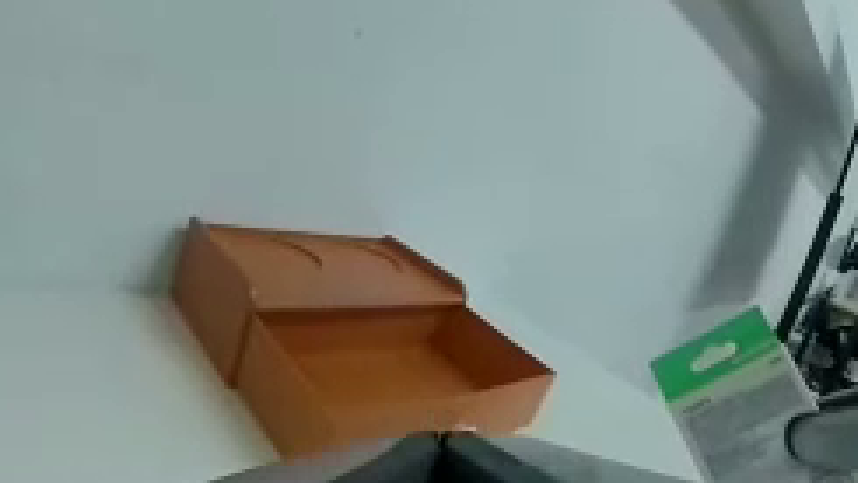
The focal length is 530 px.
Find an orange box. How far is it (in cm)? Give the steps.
Position in the image: (355, 330)
Edge pixels: (197, 338), (543, 365)
Apparent size = √((543 - 197)² + (365 - 338)²) = 347 px
Physical size ≈ 30.9 cm
Distance from the camera = focal length × physical size / apparent size = 530 × 30.9 / 347 = 47.2 cm
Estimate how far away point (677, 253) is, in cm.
138.3
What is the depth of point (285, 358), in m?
0.343
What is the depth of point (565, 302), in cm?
102.3
